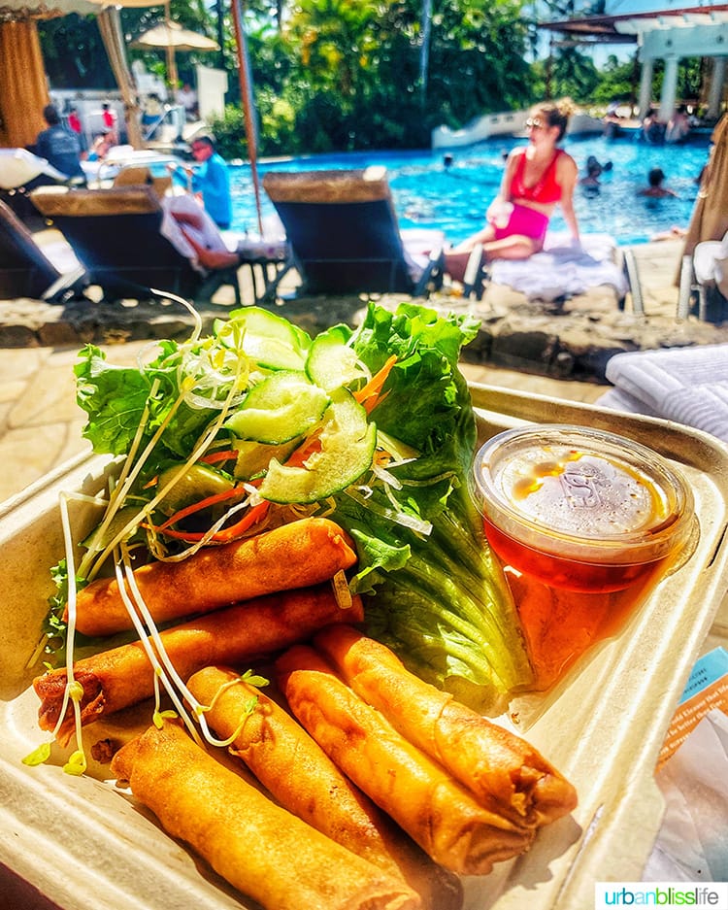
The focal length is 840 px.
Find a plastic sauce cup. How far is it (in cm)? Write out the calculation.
Pixel: (579, 533)
Edge pixels: (577, 426), (580, 656)
Size in pixels = √((580 − 577)² + (656 − 426)²) = 230 px
Physical size ≈ 6.9 cm
Distance from the camera = focal length × physical size ÷ size in pixels = 840 × 6.9 ÷ 230 = 25.2 cm
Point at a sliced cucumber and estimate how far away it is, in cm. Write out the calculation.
Pixel: (331, 457)
Edge pixels: (281, 501), (366, 414)
Size in pixels = √((366 − 281)² + (501 − 414)²) = 122 px
Physical size ≈ 3.4 cm
Distance from the camera = focal length × physical size ÷ size in pixels = 840 × 3.4 ÷ 122 = 23.4 cm
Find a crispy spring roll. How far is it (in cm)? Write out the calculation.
Pixel: (190, 651)
Edge pixels: (39, 709), (356, 598)
Size in pixels = √((356 − 39)² + (709 − 598)²) = 336 px
Physical size ≈ 9.6 cm
Distance from the camera = focal length × physical size ÷ size in pixels = 840 × 9.6 ÷ 336 = 24.0 cm
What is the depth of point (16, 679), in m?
0.24
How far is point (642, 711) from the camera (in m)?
0.19
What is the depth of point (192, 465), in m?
0.26
